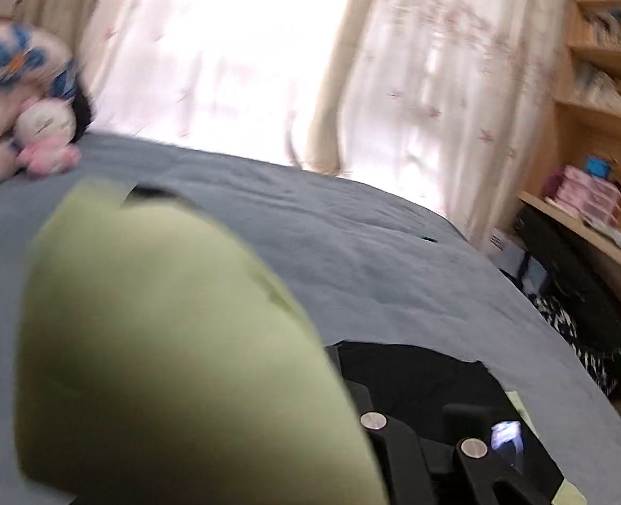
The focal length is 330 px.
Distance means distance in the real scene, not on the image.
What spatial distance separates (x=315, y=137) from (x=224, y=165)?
0.368 m

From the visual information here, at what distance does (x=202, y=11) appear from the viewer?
881 mm

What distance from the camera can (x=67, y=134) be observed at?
1.965ft

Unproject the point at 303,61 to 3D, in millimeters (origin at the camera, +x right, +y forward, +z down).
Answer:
(-22, 1024, -687)

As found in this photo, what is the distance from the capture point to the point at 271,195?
2.669 feet

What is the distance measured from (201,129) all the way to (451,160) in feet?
3.239

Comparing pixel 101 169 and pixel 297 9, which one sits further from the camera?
pixel 297 9

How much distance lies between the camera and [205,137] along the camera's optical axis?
1.110 meters

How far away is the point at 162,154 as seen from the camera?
35.78 inches

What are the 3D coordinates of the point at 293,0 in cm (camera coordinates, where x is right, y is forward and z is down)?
(-5.5, 91.1, -91.0)

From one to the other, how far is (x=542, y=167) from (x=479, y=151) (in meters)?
0.304

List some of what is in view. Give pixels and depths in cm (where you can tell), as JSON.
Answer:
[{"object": "curtained window", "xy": [253, 23]}, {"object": "blue bed cover", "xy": [359, 255], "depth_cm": 65.0}]

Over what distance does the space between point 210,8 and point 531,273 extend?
1.534 m

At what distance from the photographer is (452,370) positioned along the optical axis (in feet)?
1.229

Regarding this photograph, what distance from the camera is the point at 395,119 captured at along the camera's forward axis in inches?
45.43

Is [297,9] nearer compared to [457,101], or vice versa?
[297,9]

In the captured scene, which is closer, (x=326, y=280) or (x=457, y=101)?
(x=326, y=280)

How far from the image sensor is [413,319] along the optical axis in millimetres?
508
